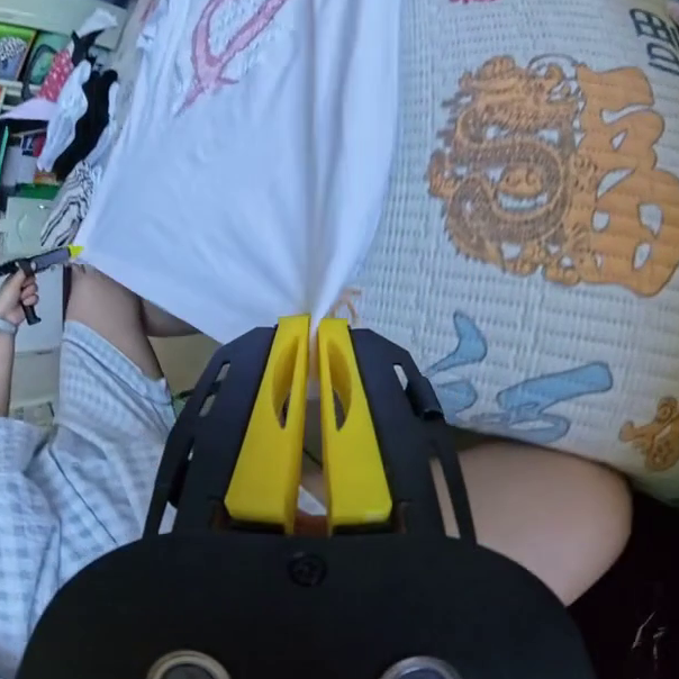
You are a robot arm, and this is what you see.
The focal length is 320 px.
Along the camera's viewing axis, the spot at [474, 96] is 7.2in out.
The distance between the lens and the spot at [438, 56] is 7.4in.
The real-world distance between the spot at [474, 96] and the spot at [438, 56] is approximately 2.0in.
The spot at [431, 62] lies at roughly 7.6in from the camera.
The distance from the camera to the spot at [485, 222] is 7.8in.
